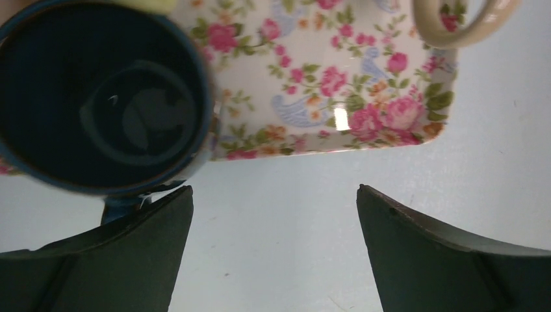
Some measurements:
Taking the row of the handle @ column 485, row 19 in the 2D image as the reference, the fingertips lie below it.
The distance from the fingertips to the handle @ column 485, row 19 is 12.5 centimeters.
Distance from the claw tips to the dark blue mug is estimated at 9.4 centimeters.
